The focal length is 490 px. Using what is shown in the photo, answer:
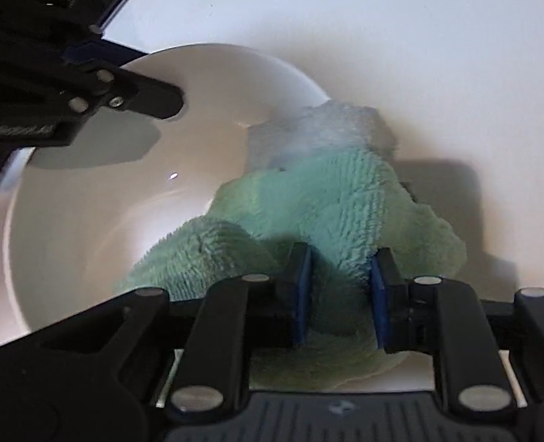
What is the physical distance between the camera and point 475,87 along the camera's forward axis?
0.231 metres

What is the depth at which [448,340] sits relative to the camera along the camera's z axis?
7.3 centimetres

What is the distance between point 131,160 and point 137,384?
0.631 feet

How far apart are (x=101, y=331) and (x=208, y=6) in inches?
10.91

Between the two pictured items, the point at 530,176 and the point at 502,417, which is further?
the point at 530,176

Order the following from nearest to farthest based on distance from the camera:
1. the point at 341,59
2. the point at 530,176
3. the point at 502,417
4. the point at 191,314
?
1. the point at 502,417
2. the point at 191,314
3. the point at 530,176
4. the point at 341,59

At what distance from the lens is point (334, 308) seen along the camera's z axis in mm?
124

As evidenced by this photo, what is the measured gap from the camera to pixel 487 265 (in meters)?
0.194

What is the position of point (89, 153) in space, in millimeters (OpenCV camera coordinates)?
(-95, -32, 240)

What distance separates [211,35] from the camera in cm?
29.5

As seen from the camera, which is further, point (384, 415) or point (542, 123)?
point (542, 123)

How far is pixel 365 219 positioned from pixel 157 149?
6.03 inches

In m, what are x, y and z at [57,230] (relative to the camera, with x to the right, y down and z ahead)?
(-0.111, 0.007, 0.236)

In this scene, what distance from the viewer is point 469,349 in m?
0.070

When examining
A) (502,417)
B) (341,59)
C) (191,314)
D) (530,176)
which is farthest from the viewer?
(341,59)

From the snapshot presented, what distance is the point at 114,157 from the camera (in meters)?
0.246

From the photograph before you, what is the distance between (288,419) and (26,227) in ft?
0.675

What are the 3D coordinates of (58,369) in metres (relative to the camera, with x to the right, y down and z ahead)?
(-0.033, 0.023, 0.067)

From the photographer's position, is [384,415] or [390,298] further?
[390,298]

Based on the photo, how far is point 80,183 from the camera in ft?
0.796

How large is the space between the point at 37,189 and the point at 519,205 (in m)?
0.231

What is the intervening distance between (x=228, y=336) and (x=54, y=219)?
0.189 m

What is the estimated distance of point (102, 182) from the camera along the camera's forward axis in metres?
0.248
